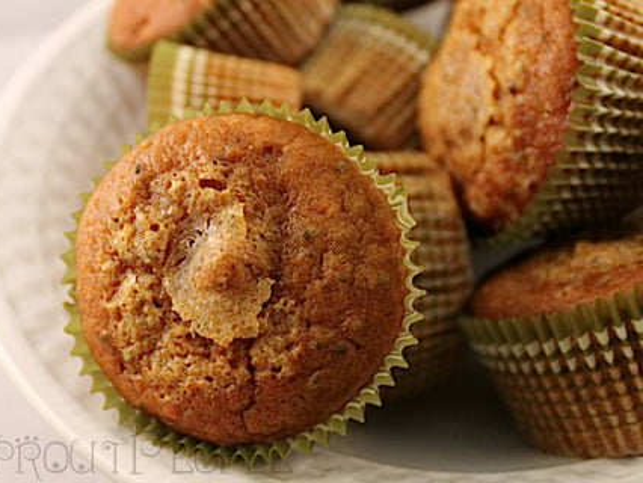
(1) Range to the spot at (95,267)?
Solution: Roughly 23.5 centimetres from the viewpoint.
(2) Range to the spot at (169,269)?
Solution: Depth: 23.0 centimetres.
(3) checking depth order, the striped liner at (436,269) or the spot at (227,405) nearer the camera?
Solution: The spot at (227,405) is in front.
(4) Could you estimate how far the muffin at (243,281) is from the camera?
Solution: Roughly 22.4 centimetres.
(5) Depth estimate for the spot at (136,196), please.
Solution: Its depth is about 23.2 centimetres.
